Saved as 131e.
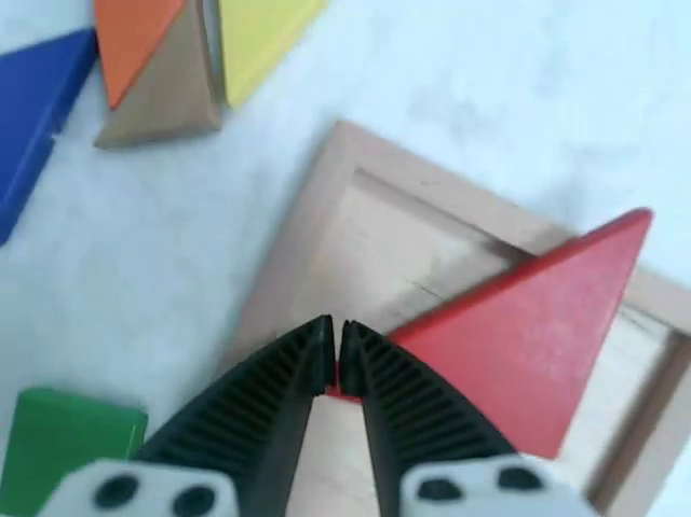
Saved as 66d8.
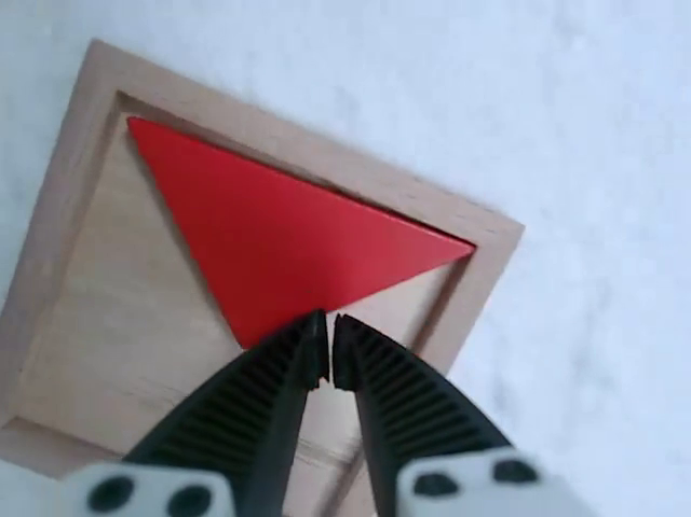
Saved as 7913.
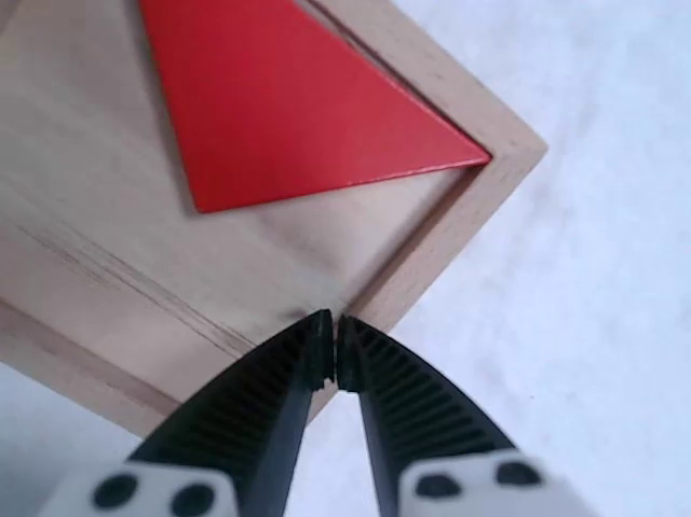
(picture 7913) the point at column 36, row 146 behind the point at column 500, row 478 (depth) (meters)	0.04
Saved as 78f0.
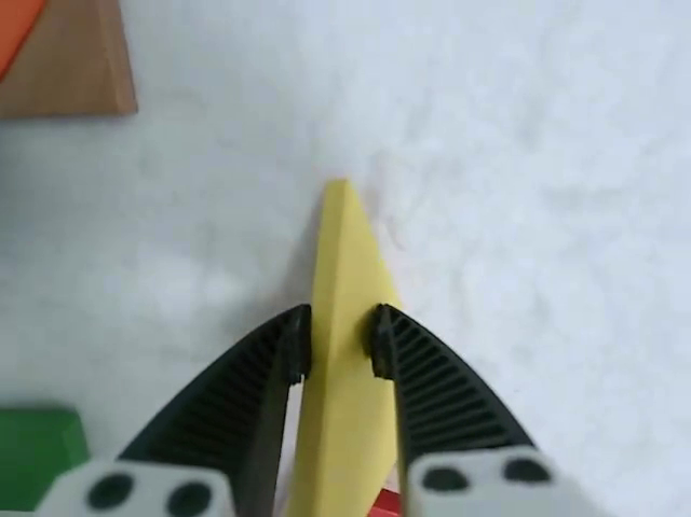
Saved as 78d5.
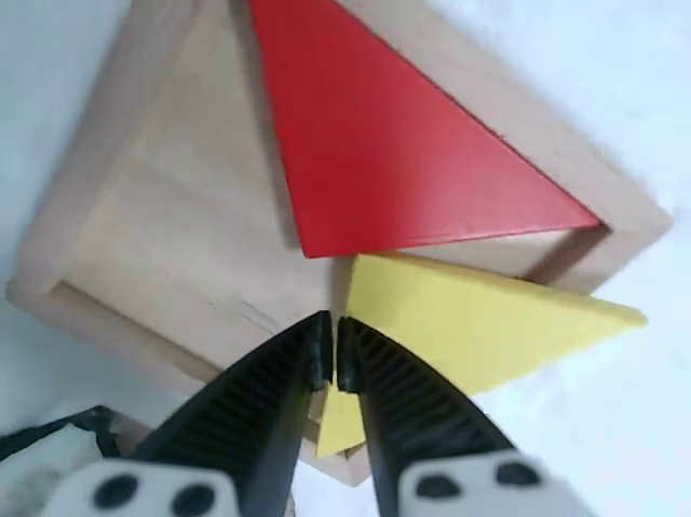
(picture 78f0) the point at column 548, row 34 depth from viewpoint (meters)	0.09
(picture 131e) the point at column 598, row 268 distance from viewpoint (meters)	0.13
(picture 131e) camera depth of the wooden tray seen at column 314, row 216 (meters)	0.13
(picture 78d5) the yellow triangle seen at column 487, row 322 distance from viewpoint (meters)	0.13
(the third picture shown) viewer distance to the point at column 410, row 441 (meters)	0.08
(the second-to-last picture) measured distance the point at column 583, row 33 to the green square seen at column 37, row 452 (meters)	0.17
